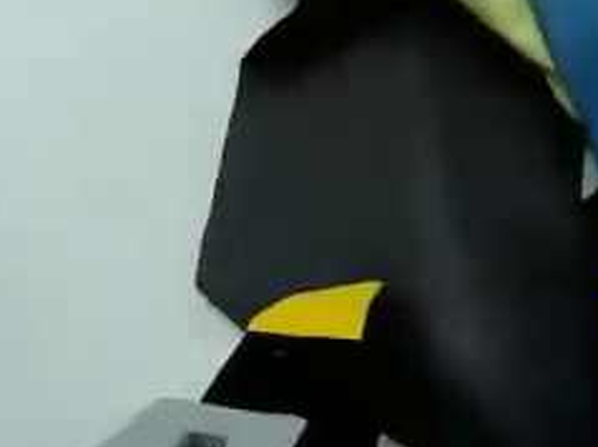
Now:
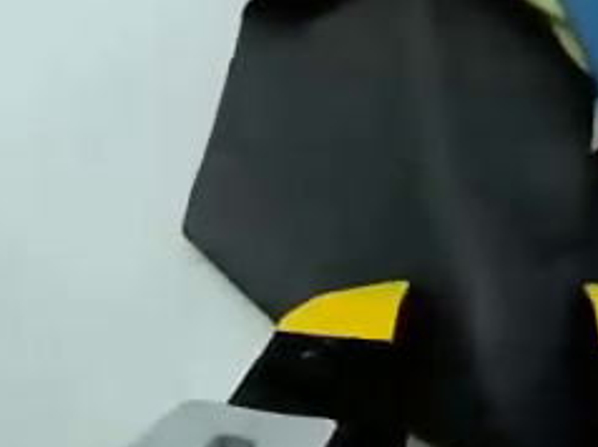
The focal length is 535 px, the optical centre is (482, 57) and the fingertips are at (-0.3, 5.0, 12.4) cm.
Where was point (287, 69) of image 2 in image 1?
[287, 123]
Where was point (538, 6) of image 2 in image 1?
[532, 58]
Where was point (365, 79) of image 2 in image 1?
[363, 136]
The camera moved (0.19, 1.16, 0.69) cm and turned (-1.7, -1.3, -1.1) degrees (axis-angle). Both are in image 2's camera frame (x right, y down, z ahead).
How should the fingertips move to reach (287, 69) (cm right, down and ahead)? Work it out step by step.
Same point in image 1: (287, 123)
Lens distortion: too large to triangulate
Depth by eye ≈ 17.4 cm
Right of the camera ≈ -6.7 cm
Down from the camera ≈ 0.4 cm
Offset = (right, down, depth) - fingertips = (-6.7, 0.4, 17.4) - (-0.3, 5.0, 12.4) = (-6.4, -4.6, 5.0) cm
Between the fingers? no
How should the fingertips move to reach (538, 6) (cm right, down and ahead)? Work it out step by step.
Same point in image 1: (532, 58)
Lens distortion: small
Corrected for the turn = (532, 58) rotated by (1.7, 1.3, 1.1) degrees = (544, 43)
Shift in y = 43 - 6 = 37 px
Pixels from centre = 43 - 57 = -14 px
Depth = (focal length * move down - pixels from centre * move ahead) / shift = (535 * 1.16 - (-14) * 0.69) / 37 = (620.6 - (-9.66)) / 37 = 630.26 / 37 = 17.0 cm
Right of the camera = (x - centre x) * depth / focal length = (538 - 482) * 17.0 / 535 = 1.8 cm
Down from the camera = (y - centre y) * depth / focal length = (6 - 57) * 17.0 / 535 = -1.6 cm
Offset = (right, down, depth) - fingertips = (1.8, -1.6, 17.0) - (-0.3, 5.0, 12.4) = (2.1, -6.6, 4.6) cm
Between the fingers? no
